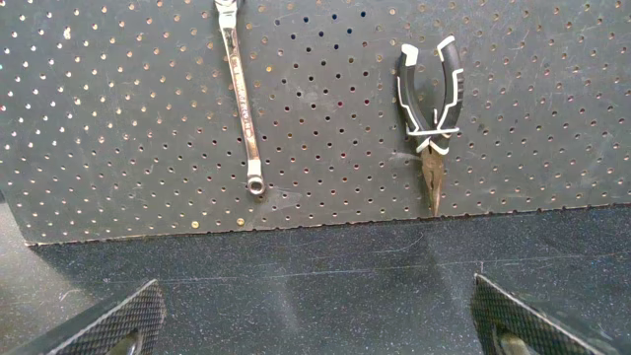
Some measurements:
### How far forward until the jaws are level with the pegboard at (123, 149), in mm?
About 227 millimeters along the axis.

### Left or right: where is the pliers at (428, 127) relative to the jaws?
Going by the photo, right.

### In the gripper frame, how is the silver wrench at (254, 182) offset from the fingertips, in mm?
Move 70 millimeters to the left, 77 millimeters down and 217 millimeters forward.

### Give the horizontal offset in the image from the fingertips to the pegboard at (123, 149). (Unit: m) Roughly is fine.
About 0.21 meters to the left.

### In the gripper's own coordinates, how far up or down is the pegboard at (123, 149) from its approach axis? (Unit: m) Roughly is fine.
In gripper coordinates, the vertical correction needed to align with the pegboard at (123, 149) is 0.05 meters down.

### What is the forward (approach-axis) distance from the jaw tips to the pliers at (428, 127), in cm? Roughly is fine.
Looks like 23 centimeters.

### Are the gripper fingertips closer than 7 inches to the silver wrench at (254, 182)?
no

